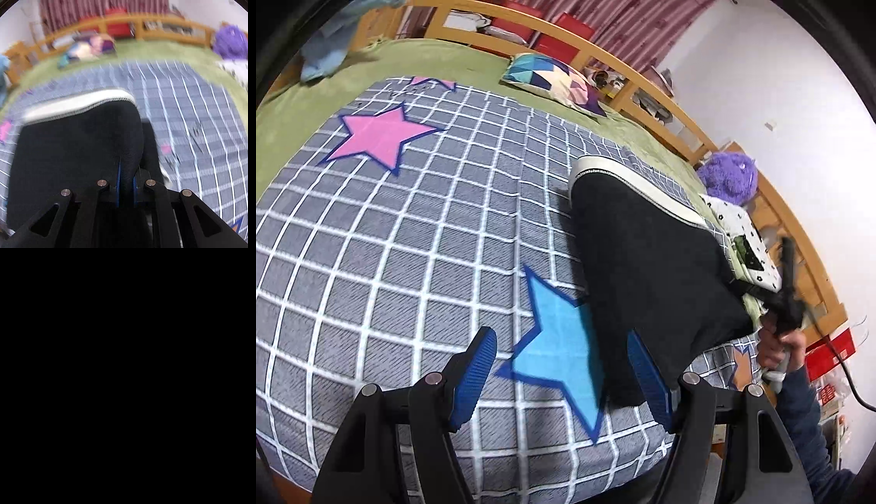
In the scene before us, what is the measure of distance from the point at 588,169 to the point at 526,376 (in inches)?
9.51

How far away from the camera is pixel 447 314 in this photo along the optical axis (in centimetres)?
16.7

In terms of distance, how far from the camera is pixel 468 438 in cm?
12.5

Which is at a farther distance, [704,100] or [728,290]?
[704,100]

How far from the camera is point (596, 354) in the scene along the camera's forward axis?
21.9 cm

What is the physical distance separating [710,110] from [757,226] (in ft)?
3.523

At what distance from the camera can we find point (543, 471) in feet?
0.438

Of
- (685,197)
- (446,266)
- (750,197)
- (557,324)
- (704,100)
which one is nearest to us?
(446,266)

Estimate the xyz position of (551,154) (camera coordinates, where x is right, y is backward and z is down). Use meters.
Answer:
(-0.019, -0.379, -0.197)

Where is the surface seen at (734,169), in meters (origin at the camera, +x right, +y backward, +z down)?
(0.991, -1.014, -0.573)

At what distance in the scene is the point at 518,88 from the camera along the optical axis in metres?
0.551

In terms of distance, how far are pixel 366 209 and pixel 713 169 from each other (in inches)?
61.32

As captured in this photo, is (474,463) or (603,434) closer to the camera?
(474,463)

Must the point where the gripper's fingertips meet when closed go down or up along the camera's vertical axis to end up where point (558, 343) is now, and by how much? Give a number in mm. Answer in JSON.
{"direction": "down", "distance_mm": 30}

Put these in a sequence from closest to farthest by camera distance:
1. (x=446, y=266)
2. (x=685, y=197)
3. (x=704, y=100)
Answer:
(x=446, y=266) → (x=685, y=197) → (x=704, y=100)

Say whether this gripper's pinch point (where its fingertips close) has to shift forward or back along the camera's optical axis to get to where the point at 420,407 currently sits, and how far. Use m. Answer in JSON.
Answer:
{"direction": "back", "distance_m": 0.075}

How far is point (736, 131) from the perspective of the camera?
1123mm

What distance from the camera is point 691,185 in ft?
3.389

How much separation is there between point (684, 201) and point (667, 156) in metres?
0.496

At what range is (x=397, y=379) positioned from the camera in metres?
0.122

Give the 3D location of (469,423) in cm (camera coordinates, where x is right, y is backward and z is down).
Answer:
(-6.4, -13.2, 10.6)

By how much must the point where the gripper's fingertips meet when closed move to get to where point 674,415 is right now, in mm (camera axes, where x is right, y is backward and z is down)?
(37, 68, 13)

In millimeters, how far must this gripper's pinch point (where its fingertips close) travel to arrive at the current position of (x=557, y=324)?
85

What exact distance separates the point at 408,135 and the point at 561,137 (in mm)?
313

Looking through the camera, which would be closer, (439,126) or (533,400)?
(533,400)

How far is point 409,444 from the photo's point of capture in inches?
3.97

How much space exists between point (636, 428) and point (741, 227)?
1.165m
